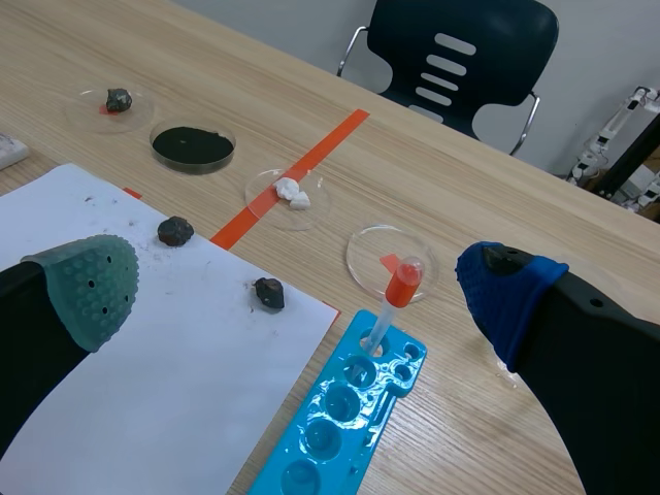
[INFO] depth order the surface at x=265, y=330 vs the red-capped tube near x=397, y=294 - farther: surface at x=265, y=330
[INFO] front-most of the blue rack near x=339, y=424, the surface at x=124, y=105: blue rack near x=339, y=424
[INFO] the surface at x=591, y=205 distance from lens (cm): 53
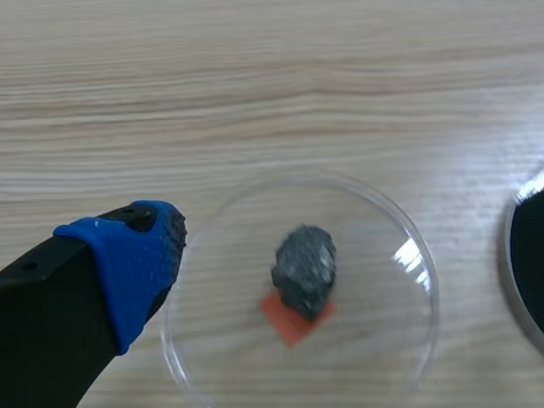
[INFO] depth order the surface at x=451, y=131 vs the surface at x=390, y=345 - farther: surface at x=451, y=131
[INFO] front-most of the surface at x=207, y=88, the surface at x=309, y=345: surface at x=309, y=345
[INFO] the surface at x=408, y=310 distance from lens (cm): 16
